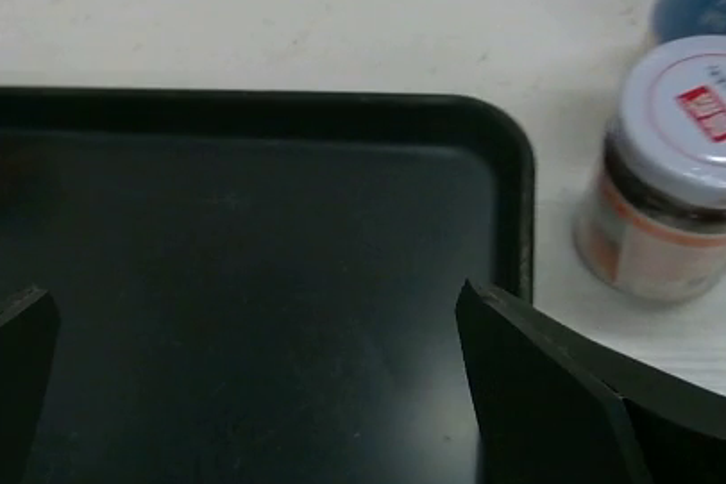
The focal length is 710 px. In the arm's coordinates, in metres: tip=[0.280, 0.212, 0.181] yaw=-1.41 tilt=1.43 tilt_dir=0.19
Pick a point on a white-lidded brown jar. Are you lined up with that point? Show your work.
White-lidded brown jar: at (705, 168)
Where the gripper would land, going straight down: (359, 461)
Offset right in the picture ≈ 0.123 m
Offset up in the picture ≈ 0.060 m
Picture right, in the arm's axes = (cos(yaw), sin(yaw)) = (cos(-1.41), sin(-1.41)) = (0.160, -0.987)
Picture up, in the arm's axes = (-sin(yaw), cos(yaw)) = (0.987, 0.160)
Move = offset right × picture right + offset up × picture up = 0.123 × (0.160, -0.987) + 0.060 × (0.987, 0.160) = (0.079, -0.112) m
Goal = tip + move = (0.280, 0.212) + (0.079, -0.112) = (0.359, 0.100) m
Length of the move = √(0.079² + (-0.112)²) = 0.137 m
Lined up (within 0.02 m)? 0.137 ≥ 0.02, so no
